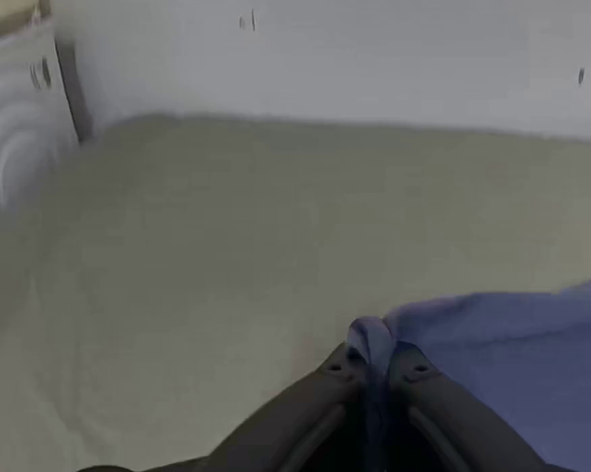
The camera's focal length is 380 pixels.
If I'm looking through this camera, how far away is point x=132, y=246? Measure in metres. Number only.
0.648
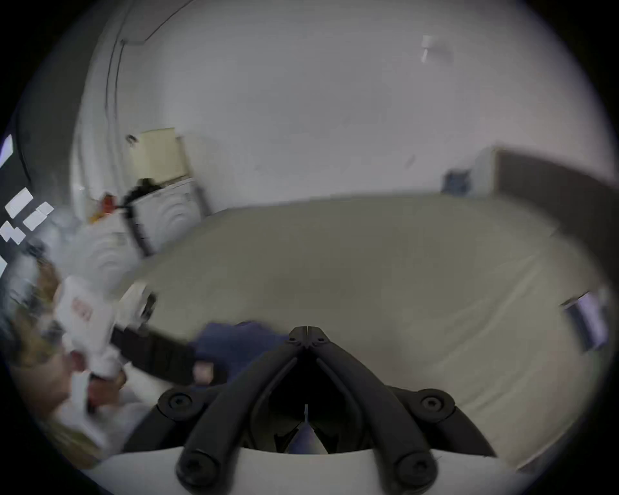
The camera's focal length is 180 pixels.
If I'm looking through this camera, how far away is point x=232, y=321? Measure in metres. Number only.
0.319
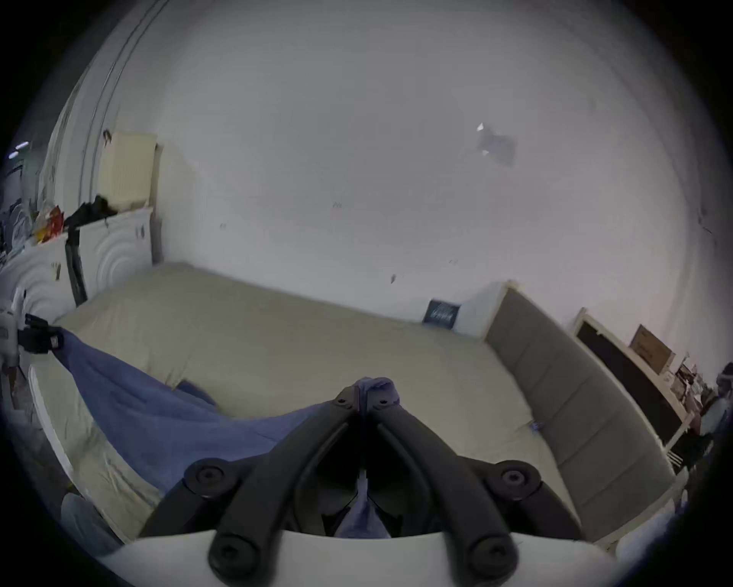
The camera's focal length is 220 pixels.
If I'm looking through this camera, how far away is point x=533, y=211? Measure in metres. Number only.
0.879
